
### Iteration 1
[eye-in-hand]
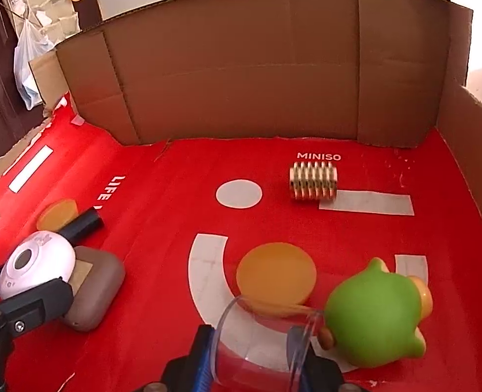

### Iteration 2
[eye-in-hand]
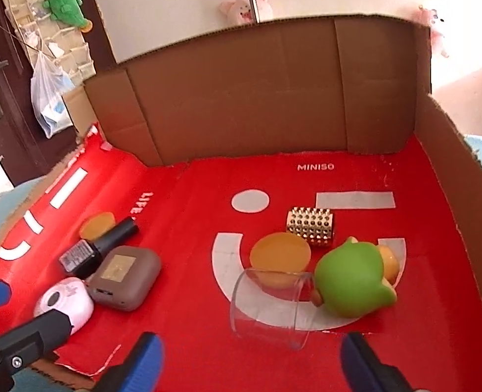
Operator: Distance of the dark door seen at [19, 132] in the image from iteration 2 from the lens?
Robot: The depth is 31.4 inches.

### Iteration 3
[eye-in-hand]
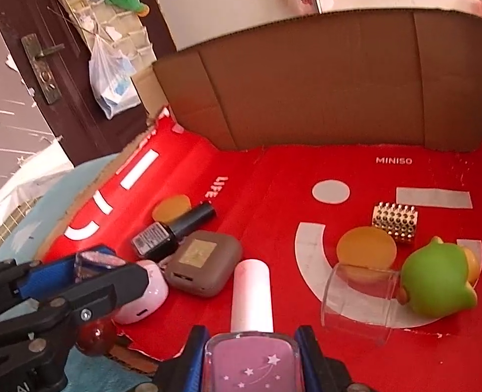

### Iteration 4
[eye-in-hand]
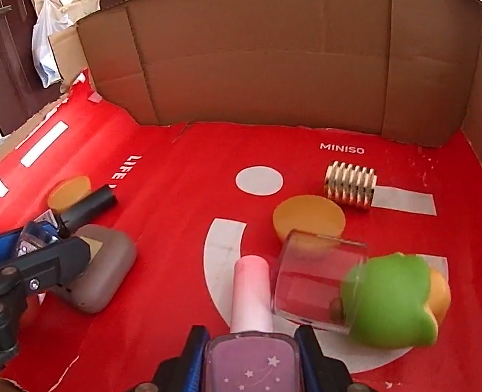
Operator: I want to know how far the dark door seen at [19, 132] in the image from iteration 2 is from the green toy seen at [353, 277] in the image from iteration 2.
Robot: I get 41.9 inches.

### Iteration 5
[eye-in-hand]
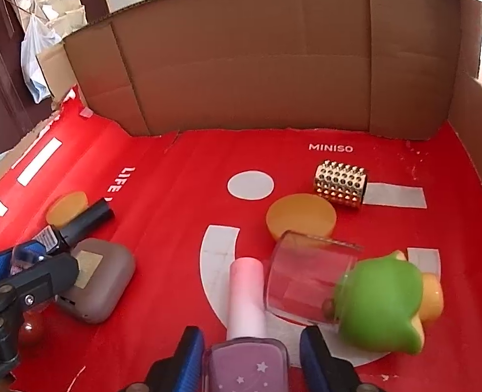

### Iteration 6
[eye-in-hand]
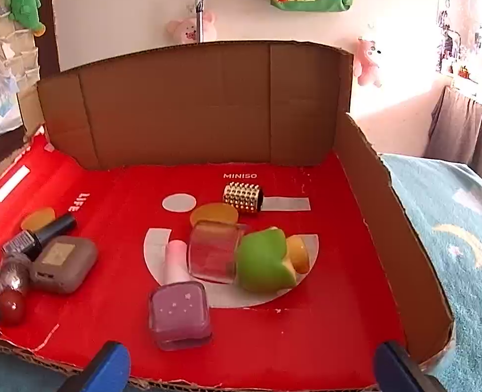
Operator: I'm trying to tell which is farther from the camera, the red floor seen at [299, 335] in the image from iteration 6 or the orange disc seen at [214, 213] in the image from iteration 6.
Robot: The orange disc is farther.
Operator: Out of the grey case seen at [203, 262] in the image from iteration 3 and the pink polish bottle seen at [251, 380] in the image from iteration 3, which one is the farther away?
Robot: The grey case, I'd say.
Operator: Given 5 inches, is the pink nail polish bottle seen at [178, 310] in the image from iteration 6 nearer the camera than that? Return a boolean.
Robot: False
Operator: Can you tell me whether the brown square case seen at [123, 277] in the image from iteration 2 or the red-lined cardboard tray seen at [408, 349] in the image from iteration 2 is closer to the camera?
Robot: That's the red-lined cardboard tray.
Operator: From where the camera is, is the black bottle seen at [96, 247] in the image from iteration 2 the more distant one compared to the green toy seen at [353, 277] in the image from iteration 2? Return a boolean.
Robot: True
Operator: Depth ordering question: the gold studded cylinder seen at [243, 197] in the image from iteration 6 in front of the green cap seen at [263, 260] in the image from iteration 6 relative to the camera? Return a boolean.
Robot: False
